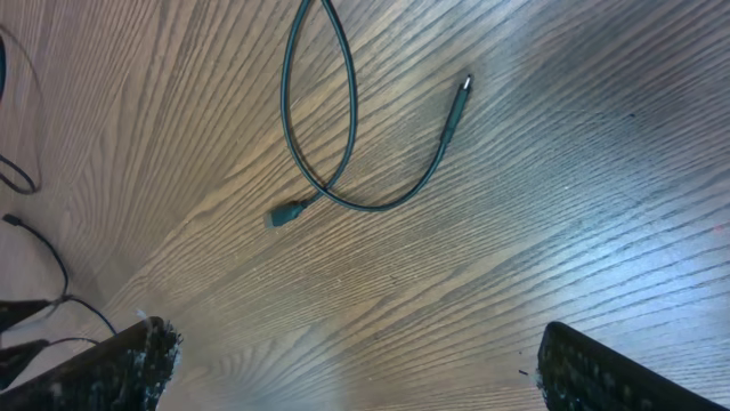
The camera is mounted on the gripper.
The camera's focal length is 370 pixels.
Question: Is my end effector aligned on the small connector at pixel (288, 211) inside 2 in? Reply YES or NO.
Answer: NO.

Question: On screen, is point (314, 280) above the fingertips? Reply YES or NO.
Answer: YES.

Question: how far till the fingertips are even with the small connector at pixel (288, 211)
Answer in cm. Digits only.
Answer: 21.0

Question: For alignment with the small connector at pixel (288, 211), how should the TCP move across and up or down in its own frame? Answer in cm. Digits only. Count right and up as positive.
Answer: [-6.4, -6.5]

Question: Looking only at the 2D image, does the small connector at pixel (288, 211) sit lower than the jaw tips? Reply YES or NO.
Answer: NO.

